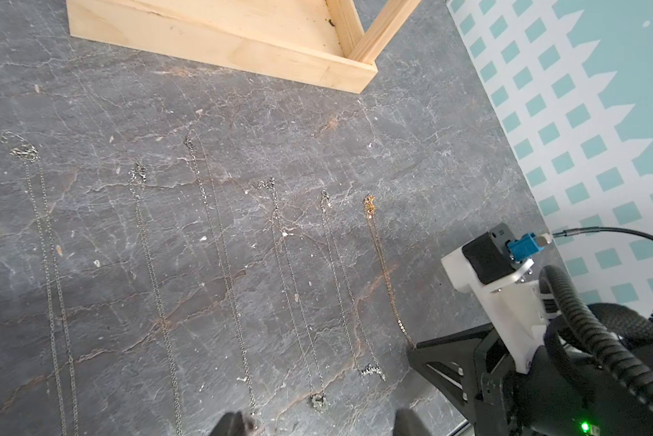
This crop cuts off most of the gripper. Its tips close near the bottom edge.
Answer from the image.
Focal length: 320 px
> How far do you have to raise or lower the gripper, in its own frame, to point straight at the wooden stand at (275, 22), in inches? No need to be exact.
5 up
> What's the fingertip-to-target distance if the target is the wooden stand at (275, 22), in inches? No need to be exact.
16
